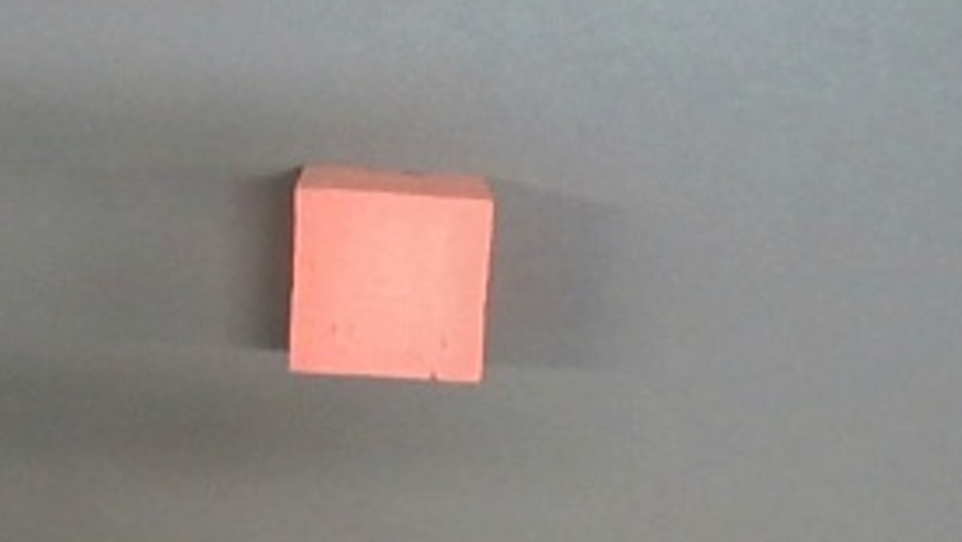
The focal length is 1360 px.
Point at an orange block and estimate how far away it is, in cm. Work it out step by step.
Position in the image: (393, 250)
Endpoints: (384, 377), (396, 175)
Apparent size = √((396 − 384)² + (377 − 175)²) = 202 px
Physical size ≈ 6.4 cm
Depth = focal length × physical size ÷ apparent size = 1360 × 6.4 ÷ 202 = 43.1 cm
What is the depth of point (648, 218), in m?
0.48
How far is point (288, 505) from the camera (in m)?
0.51
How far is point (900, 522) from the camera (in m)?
0.51
